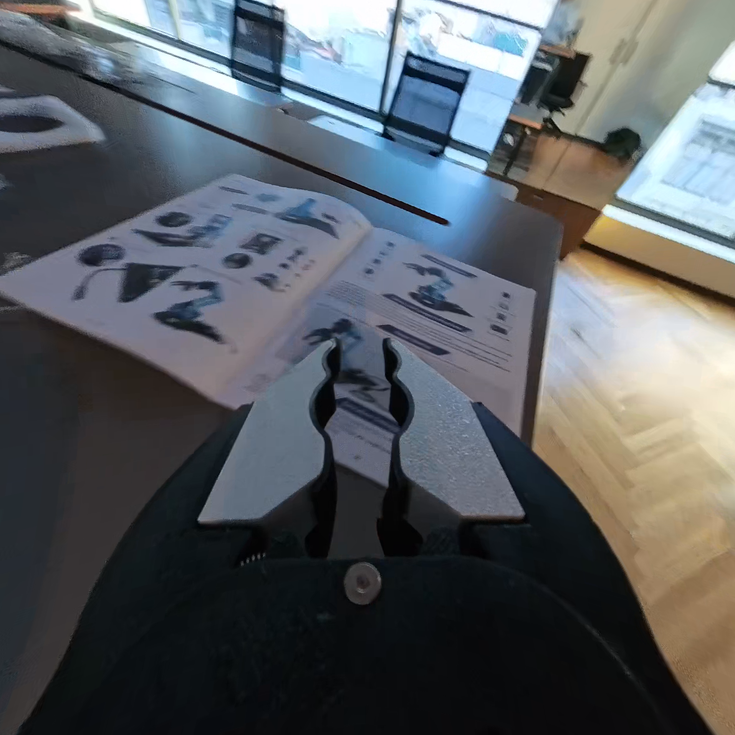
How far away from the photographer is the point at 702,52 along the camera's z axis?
5.531 feet

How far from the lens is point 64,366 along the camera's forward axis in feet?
0.677

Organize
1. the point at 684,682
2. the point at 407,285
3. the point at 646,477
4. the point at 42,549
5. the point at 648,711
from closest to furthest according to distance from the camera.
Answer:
the point at 648,711 → the point at 42,549 → the point at 407,285 → the point at 684,682 → the point at 646,477

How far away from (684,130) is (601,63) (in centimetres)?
105.5

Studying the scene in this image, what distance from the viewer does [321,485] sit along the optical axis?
7.1cm

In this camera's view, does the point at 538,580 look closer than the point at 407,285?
Yes

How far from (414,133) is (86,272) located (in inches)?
92.83

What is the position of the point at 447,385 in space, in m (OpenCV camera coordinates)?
(0.027, 0.006, 0.102)

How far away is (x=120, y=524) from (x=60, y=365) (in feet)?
0.400

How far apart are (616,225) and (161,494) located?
3.571 metres

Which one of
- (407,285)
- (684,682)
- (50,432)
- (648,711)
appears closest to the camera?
(648,711)

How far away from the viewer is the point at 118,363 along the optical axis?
21.4 centimetres

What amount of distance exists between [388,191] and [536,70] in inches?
98.94

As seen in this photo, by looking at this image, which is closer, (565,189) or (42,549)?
(42,549)

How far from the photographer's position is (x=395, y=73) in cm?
281.5

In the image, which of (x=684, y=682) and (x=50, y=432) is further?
(x=684, y=682)

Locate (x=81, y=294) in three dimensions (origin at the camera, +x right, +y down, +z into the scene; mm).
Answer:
(-223, -57, 241)

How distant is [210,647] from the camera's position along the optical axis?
43 millimetres

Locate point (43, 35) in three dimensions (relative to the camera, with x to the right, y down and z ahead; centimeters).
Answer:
(-61.9, -63.5, 59.2)

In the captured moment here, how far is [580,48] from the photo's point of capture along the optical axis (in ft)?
6.119

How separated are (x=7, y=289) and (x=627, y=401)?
2328 millimetres

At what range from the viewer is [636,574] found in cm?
119.5

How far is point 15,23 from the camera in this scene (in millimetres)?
598
